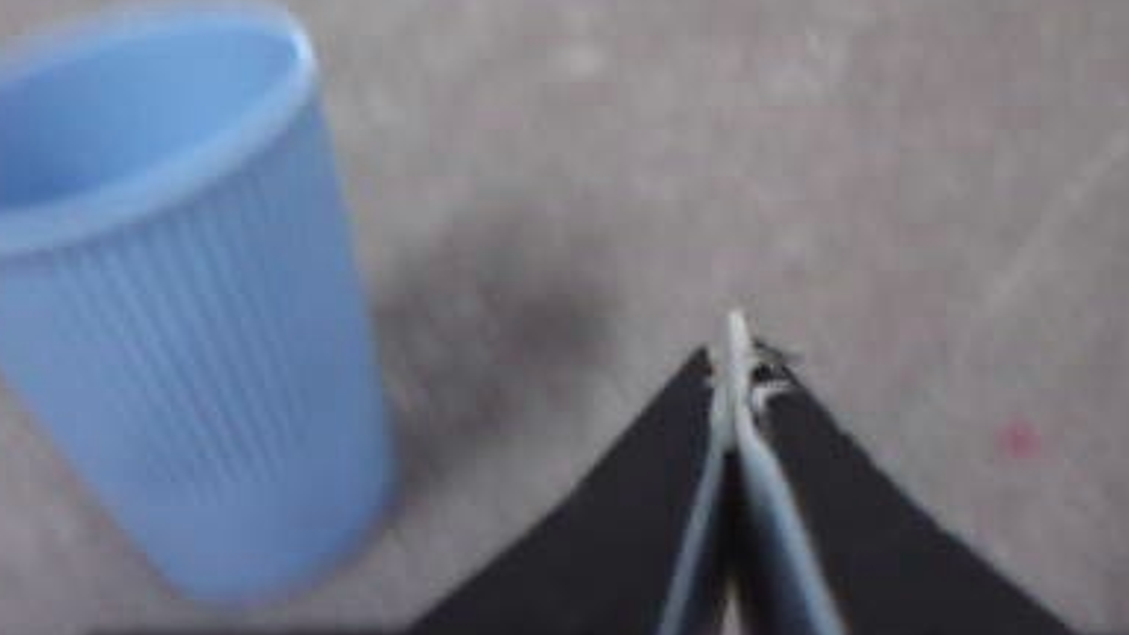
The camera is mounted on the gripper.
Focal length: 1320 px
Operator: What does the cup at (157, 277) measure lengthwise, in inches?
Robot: 4.9 in
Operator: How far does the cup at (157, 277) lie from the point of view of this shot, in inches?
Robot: 9.2 in
